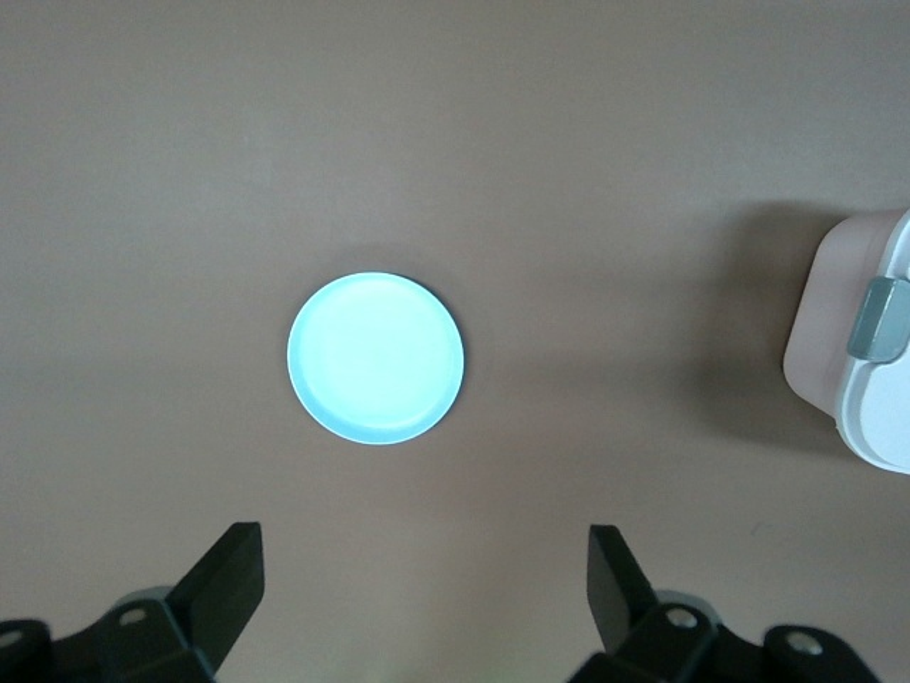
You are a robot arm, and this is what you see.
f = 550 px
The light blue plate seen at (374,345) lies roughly 17.2 inches from the fingertips.
